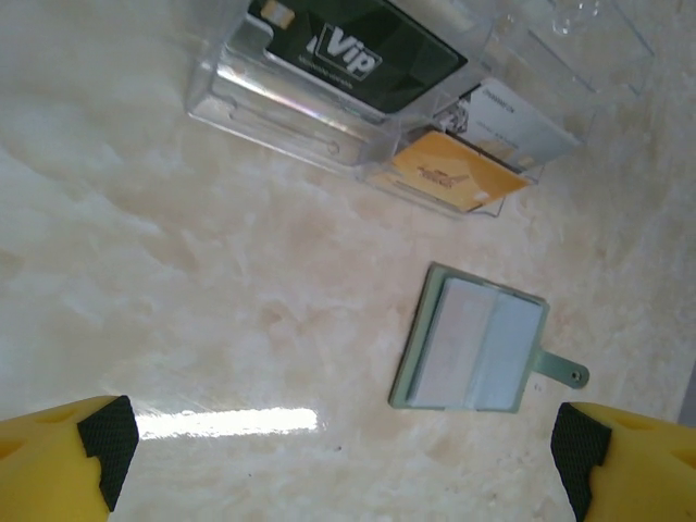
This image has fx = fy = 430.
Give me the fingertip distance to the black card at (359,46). 5.9 in
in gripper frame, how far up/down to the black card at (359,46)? up by 3.0 in
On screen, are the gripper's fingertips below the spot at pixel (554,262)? yes
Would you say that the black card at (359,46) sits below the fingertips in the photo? no
